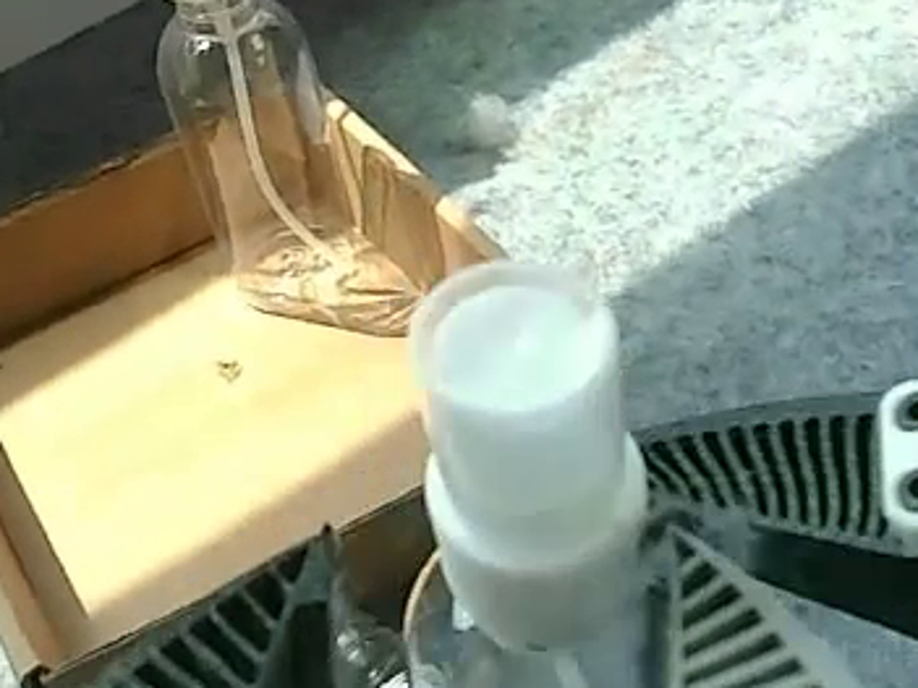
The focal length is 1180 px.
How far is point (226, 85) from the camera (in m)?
0.31
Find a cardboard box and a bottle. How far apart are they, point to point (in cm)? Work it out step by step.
Cardboard box: pixel (126, 435), depth ≈ 33.8 cm
Bottle: pixel (239, 69), depth ≈ 31.0 cm
Gap across the image ≈ 10.3 cm
Depth gap = 33.8 − 31.0 = 2.8 cm
Straight-line distance = √(gap across the image² + depth gap²) = √(10.3² + 2.8²) = 10.7 cm
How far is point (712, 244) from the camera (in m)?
0.36
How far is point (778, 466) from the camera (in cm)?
15.9
